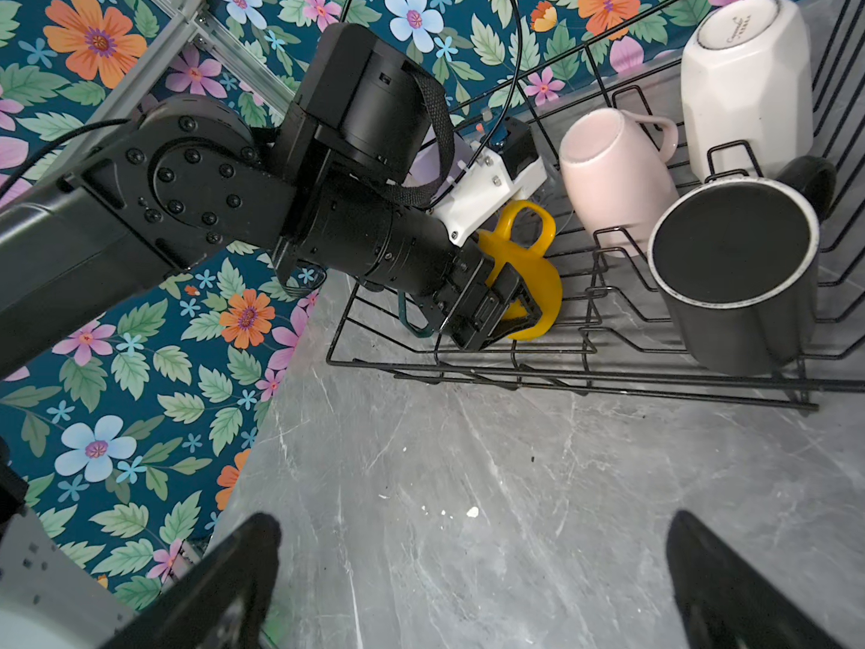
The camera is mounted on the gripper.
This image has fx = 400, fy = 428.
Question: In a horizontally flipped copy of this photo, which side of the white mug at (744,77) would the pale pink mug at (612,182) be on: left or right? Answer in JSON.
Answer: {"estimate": "right"}

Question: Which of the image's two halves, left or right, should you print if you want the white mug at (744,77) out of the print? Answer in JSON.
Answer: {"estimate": "left"}

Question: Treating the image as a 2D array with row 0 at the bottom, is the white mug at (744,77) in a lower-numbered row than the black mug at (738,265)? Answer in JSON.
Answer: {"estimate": "no"}

